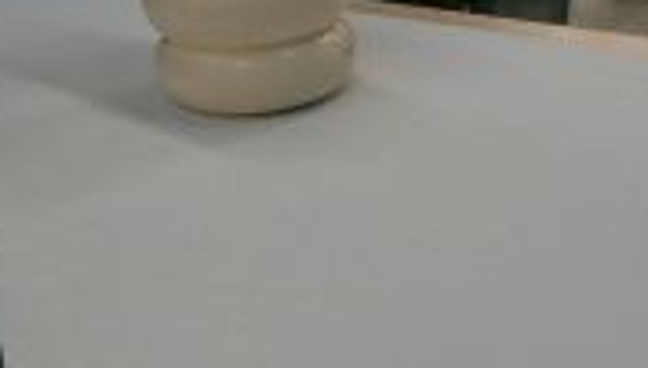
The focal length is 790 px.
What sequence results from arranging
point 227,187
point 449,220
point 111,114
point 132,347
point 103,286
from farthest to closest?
1. point 111,114
2. point 227,187
3. point 449,220
4. point 103,286
5. point 132,347

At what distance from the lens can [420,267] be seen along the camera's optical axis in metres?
0.26

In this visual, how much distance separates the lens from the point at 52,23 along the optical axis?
0.59 meters

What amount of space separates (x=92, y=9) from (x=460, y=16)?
278mm

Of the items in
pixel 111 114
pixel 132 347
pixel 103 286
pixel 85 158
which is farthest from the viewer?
pixel 111 114

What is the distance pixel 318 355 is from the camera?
220 mm

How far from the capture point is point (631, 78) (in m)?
0.41

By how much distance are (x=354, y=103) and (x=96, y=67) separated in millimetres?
173

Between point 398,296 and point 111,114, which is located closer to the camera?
point 398,296

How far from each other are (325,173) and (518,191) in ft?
0.26

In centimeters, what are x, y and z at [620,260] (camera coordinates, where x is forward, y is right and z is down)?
(25.3, 9.6, 2.5)

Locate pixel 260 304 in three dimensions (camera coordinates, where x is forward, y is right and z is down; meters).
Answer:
(0.246, -0.020, 0.038)

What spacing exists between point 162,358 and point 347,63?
0.709 feet

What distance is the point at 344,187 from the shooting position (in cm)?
31.7

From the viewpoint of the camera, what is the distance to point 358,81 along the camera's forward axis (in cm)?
43.1

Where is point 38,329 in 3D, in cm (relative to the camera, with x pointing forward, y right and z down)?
(24.3, -8.8, 4.5)

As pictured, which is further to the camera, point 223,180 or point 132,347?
point 223,180

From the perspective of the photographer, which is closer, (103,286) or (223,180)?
(103,286)

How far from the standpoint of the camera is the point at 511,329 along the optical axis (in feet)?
0.74

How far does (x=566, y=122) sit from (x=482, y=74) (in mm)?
78

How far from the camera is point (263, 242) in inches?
11.07

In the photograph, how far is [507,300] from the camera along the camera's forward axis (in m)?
0.24

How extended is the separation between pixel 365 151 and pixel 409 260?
93 mm
